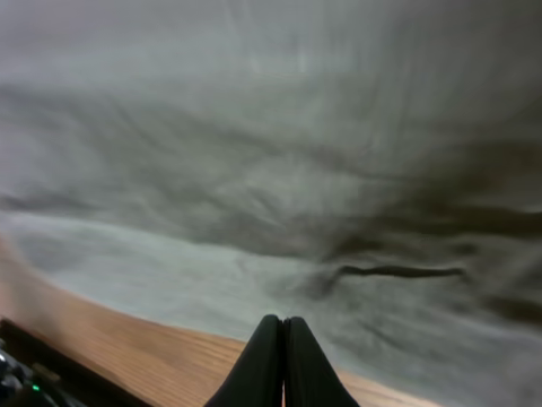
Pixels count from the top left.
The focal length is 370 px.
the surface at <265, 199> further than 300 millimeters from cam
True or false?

false

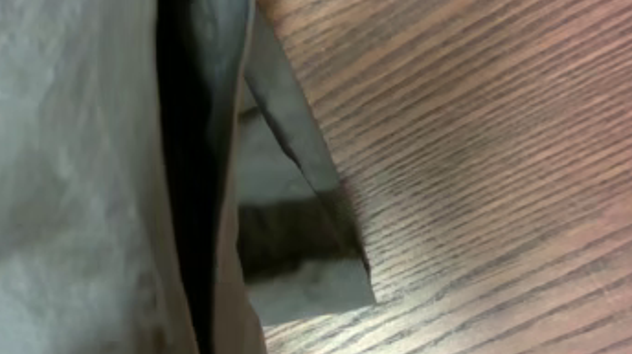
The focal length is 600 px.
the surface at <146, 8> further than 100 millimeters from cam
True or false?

true

